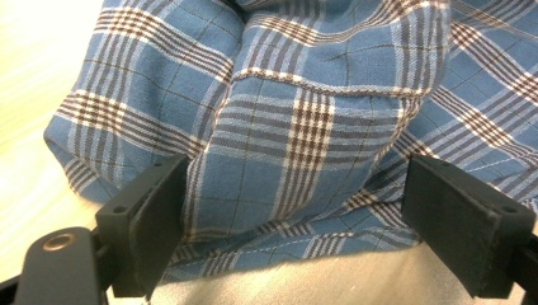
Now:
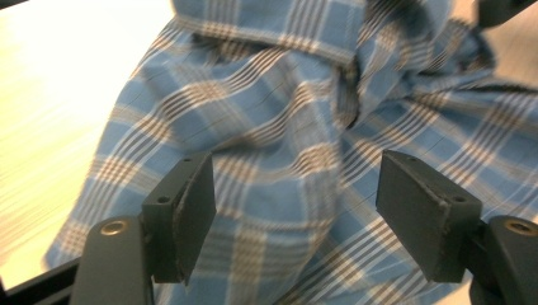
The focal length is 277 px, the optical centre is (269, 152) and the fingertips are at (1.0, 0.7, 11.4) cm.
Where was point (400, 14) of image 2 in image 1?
out of view
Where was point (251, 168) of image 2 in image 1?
[311, 29]
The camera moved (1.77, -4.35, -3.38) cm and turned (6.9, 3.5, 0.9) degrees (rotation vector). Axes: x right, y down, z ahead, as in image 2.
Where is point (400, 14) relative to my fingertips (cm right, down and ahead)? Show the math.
Match in image 1: out of view, so can't triangulate
Depth by eye: about 15.2 cm
Right of the camera: about 7.3 cm
Down from the camera: about -7.7 cm
Offset = (right, down, depth) - fingertips = (7.3, -7.7, 15.2) - (1.0, 0.7, 11.4) = (6.3, -8.4, 3.8) cm
Would closing now pinch that exact spot? no
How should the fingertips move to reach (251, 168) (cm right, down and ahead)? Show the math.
Match in image 1: (311, 29)
Lens distortion: small
Without the rotation = (311, 29) rotated by (-6.9, -3.5, -0.9) degrees = (291, 67)
Disparity in y = 67 - 168 = -101 px
Pixels from centre = 67 - 152 = -85 px
Depth = (focal length * move down - pixels from centre * move ahead) / disparity = (277 * (-4.35) - (-85) * (-3.38)) / (-101) = (-1204.95 - 287.3) / (-101) = -1492.25 / (-101) = 14.8 cm
Right of the camera = (x - centre x) * depth / focal length = (251 - 269) * 14.8 / 277 = -1.0 cm
Down from the camera = (y - centre y) * depth / focal length = (168 - 152) * 14.8 / 277 = 0.9 cm
Offset = (right, down, depth) - fingertips = (-1.0, 0.9, 14.8) - (1.0, 0.7, 11.4) = (-2.0, 0.2, 3.4) cm
Would closing now pinch that exact spot? no
